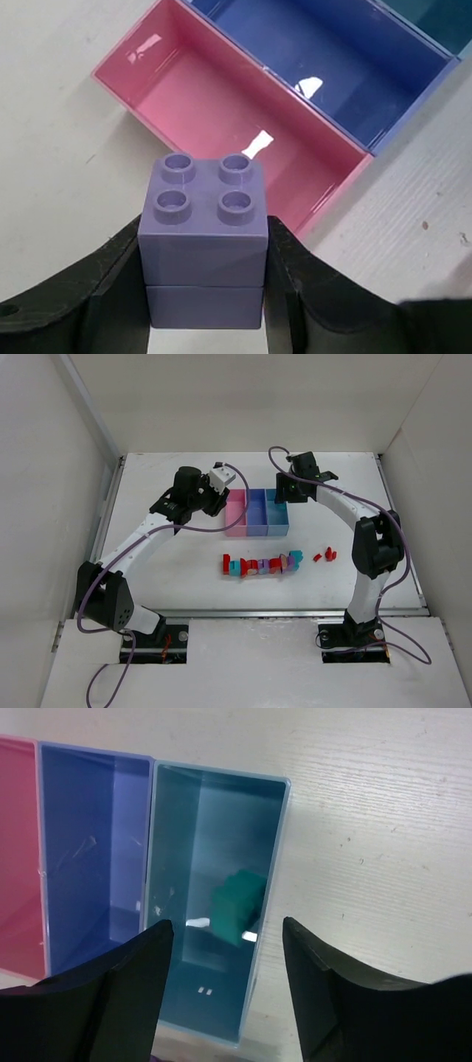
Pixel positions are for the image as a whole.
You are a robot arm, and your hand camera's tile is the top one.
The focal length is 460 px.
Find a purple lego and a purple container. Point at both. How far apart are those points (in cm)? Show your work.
Purple lego: pixel (205, 221), depth ≈ 11.3 cm
Purple container: pixel (316, 38), depth ≈ 34.5 cm
Gap across the image ≈ 13.5 cm
Depth gap = 34.5 - 11.3 = 23.2 cm
Straight-line distance = √(gap across the image² + depth gap²) = √(13.5² + 23.2²) = 26.8 cm
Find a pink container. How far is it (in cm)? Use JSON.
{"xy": [233, 127], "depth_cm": 34.3}
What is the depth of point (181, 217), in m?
0.112
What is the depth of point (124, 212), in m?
0.348
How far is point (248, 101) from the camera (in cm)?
34.4
